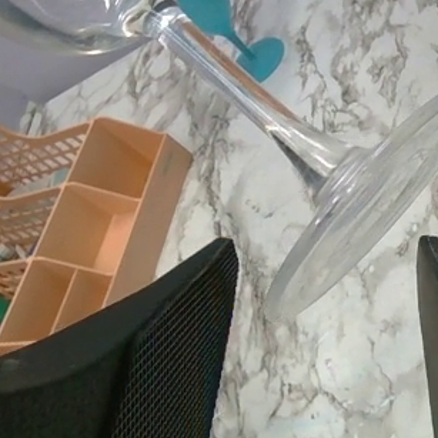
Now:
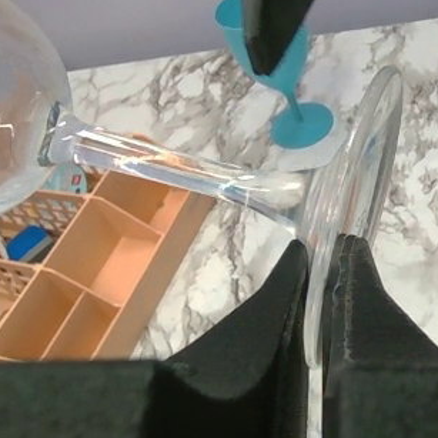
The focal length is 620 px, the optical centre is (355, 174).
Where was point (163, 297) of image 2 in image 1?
[159, 258]
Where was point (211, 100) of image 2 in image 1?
[178, 71]
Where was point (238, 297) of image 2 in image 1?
[221, 236]
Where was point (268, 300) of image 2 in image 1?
on the gripper
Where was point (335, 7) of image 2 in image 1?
out of view
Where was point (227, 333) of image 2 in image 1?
on the gripper
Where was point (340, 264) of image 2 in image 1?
on the gripper
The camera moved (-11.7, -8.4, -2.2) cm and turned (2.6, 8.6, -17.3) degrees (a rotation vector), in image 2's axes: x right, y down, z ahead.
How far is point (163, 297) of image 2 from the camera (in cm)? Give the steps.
In image 1: (159, 258)
Lens distortion: small
With the camera's turn undone = (159, 258) rotated by (-2.6, -8.6, 17.3) degrees = (29, 212)
Parallax in x = 29 − 163 = -134 px
Pixels from centre = 29 − 355 = -326 px
Depth = (focal length × move right − pixels from centre × move ahead) ÷ parallax = (620 × (-11.7) − (-326) × (-2.2)) ÷ (-134) = (-7254 − 717.2) ÷ (-134) = -7971.2 ÷ (-134) = 59.5 cm
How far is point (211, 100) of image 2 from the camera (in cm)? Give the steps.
In image 1: (178, 71)
Lens distortion: small
With the camera's turn undone = (178, 71) rotated by (-2.6, -8.6, 17.3) degrees = (113, 31)
Parallax in x = 113 − 211 = -98 px
Pixels from centre = 113 − 355 = -242 px
Depth = (focal length × move right − pixels from centre × move ahead) ÷ parallax = (620 × (-11.7) − (-242) × (-2.2)) ÷ (-98) = (-7254 − 532.4) ÷ (-98) = -7786.4 ÷ (-98) = 79.5 cm
